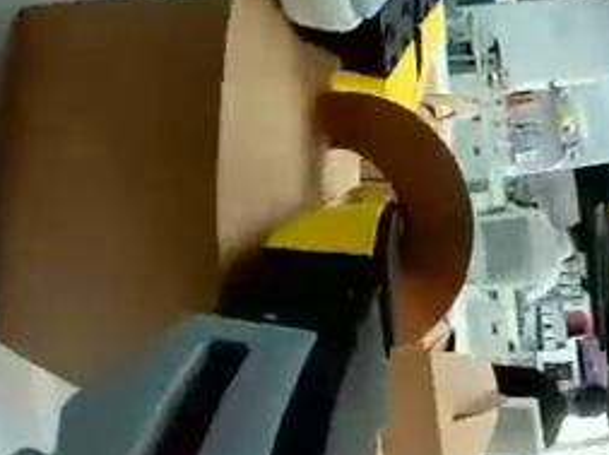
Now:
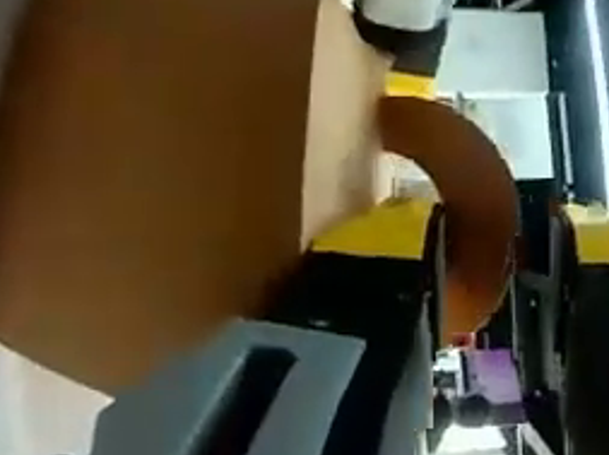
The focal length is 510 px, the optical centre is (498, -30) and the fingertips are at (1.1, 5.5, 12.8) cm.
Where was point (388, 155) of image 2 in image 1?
[343, 152]
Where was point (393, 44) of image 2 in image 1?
[333, 44]
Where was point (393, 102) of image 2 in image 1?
[334, 100]
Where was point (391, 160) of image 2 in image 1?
[351, 157]
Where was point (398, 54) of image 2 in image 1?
[340, 53]
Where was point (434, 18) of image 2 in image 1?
[352, 15]
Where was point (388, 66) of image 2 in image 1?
[336, 66]
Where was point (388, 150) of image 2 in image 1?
[339, 147]
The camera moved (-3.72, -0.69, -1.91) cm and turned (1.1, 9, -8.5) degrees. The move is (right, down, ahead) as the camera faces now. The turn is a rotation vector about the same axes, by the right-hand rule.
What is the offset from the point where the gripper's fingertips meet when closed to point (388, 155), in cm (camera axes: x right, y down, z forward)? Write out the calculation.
Same point in image 1: (343, 152)
Lens distortion: large, but it has little effect on this depth
With the camera's turn undone = (343, 152) rotated by (-1.1, -9, 8.5) degrees = (220, 143)
Disparity in x = 220 - 388 = -168 px
Pixels from centre = 220 - 498 = -278 px
Depth = (focal length × move right - pixels from centre × move ahead) / disparity = (510 × (-3.72) - (-278) × (-1.91)) / (-168) = (-1897.2 - 530.98) / (-168) = -2428.18 / (-168) = 14.5 cm
Right of the camera ≈ -3.3 cm
Down from the camera ≈ 5.6 cm
Offset = (right, down, depth) - fingertips = (-3.3, 5.6, 14.5) - (1.1, 5.5, 12.8) = (-4.4, 0.1, 1.7) cm
If I closed now, would that point be between the fingertips? no
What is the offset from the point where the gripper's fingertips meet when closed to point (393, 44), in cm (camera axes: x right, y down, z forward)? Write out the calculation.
Same point in image 1: (333, 44)
Lens distortion: small
With the camera's turn undone = (333, 44) rotated by (-1.1, -9, 8.5) degrees = (228, 26)
Disparity in x = 228 - 393 = -165 px
Pixels from centre = 228 - 498 = -270 px
Depth = (focal length × move right - pixels from centre × move ahead) / disparity = (510 × (-3.72) - (-270) × (-1.91)) / (-165) = (-1897.2 - 515.7) / (-165) = -2412.9 / (-165) = 14.6 cm
Right of the camera = (x - centre x) × depth / focal length = (393 - 498) × 14.6 / 510 = -3.0 cm
Down from the camera = (y - centre y) × depth / focal length = (44 - (-30)) × 14.6 / 510 = 2.1 cm
Offset = (right, down, depth) - fingertips = (-3.0, 2.1, 14.6) - (1.1, 5.5, 12.8) = (-4.1, -3.4, 1.8) cm
If I closed now, would that point be between the fingertips? no
